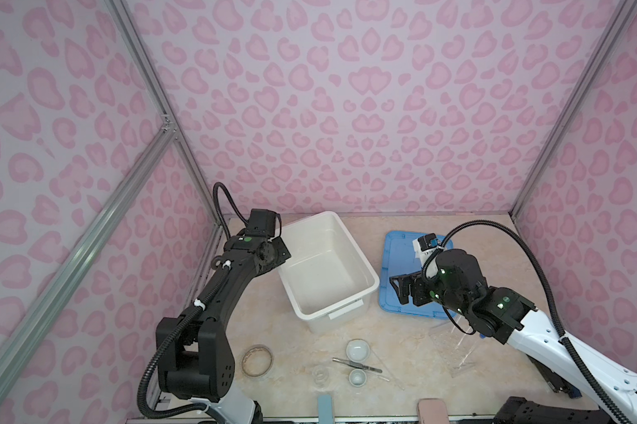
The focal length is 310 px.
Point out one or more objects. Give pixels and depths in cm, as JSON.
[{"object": "glass stirring rod", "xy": [377, 356], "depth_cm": 88.0}, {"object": "small white ceramic dish", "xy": [357, 377], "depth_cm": 83.2}]
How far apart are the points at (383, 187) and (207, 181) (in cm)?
64.8
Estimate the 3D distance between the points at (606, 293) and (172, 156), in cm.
132.8
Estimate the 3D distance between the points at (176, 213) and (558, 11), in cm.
120.0
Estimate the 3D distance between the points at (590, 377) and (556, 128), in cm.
83.6
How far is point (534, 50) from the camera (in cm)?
82.6
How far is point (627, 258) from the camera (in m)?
0.78
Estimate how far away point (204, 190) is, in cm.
113.9
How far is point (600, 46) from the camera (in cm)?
79.8
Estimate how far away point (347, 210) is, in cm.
125.8
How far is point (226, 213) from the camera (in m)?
1.26
